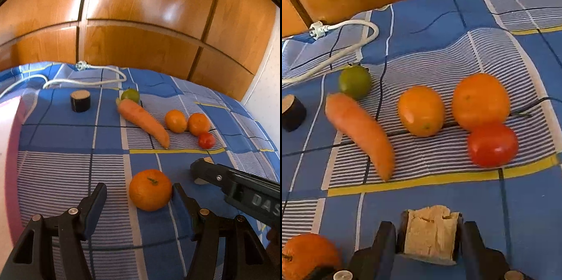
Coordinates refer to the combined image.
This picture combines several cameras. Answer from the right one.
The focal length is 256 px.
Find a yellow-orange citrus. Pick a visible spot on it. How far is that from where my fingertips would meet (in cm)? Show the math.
Where the fingertips would meet: at (429, 229), depth ≈ 12.9 cm
Yellow-orange citrus: at (421, 110), depth ≈ 16.9 cm
Ahead = object depth − fingertip depth = 16.9 − 12.9 = 4.0 cm
Right of the fingertips ≈ -0.5 cm
Down from the fingertips ≈ -6.9 cm
Straight-line distance = √(ahead² + right² + down²) = √(4.0² + (-0.5)² + (-6.9)²) = 8.0 cm
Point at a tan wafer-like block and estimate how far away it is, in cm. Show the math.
Position in the image: (431, 235)
Edge pixels: (400, 230), (456, 237)
Apparent size = √((456 − 400)² + (237 − 230)²) = 56 px
Physical size ≈ 2.6 cm
Distance = focal length × physical size ÷ apparent size = 256 × 2.6 ÷ 56 = 11.9 cm
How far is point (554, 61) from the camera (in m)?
0.188
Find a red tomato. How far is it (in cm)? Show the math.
Position in the image: (492, 145)
Edge pixels: (467, 146), (518, 144)
Apparent size = √((518 − 467)² + (146 − 144)²) = 51 px
Physical size ≈ 3.1 cm
Distance = focal length × physical size ÷ apparent size = 256 × 3.1 ÷ 51 = 15.6 cm
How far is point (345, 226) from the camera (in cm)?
16.1
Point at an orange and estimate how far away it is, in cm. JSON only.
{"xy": [481, 101], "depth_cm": 15.3}
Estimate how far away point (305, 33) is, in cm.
37.9
